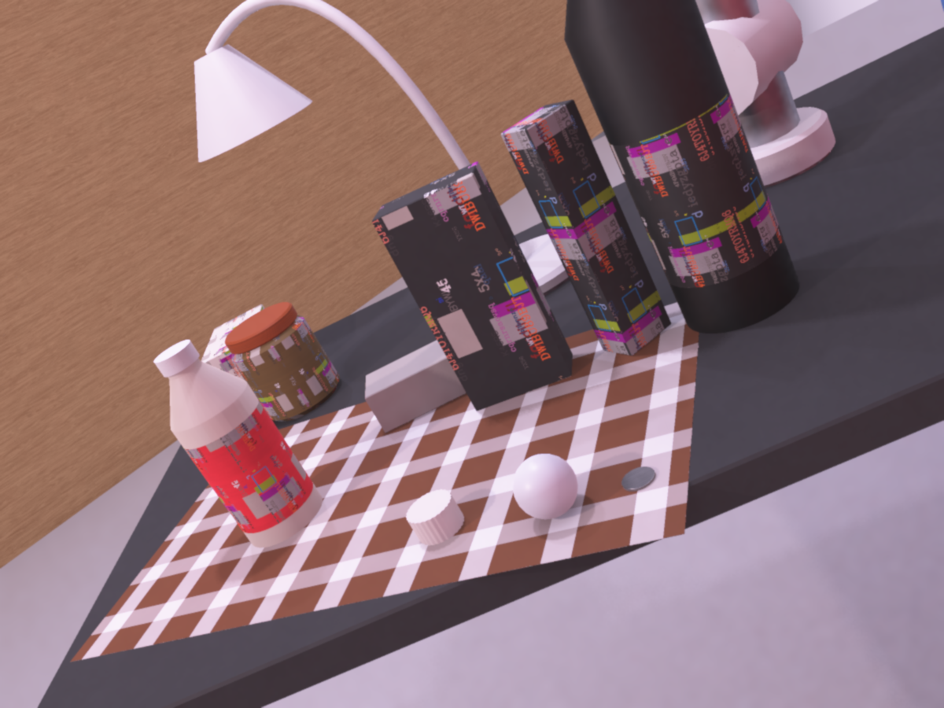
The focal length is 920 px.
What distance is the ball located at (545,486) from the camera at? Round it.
21in.
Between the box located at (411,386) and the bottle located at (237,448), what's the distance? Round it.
6in.
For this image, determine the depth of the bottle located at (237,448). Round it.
27in.
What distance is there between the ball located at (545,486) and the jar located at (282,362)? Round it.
17in.
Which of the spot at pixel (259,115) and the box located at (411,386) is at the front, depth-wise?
The box located at (411,386).
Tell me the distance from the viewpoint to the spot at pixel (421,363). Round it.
31in.
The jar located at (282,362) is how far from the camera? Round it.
35in.
